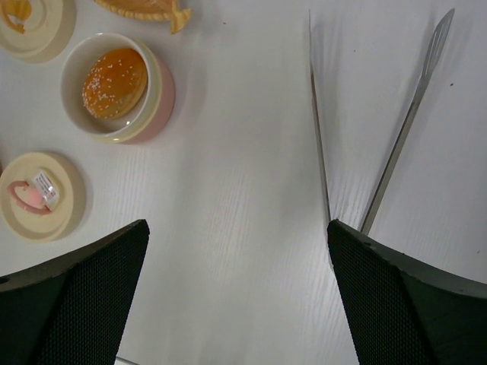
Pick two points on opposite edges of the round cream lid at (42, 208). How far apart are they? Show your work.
Actual size ≈ 11.0 cm
Edges: (42, 153), (42, 241)
Size in pixels = 241 - 153 = 88 px
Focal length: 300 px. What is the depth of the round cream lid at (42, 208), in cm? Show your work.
Depth = focal length × actual size / size in pixels = 300 × 11.0 / 88 = 37.5 cm
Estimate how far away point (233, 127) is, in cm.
33.3
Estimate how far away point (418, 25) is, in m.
0.293
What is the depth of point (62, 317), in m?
0.080
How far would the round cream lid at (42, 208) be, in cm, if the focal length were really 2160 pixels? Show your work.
Depth = focal length × actual size / size in pixels = 2160 × 11.0 / 88 = 270.0 cm
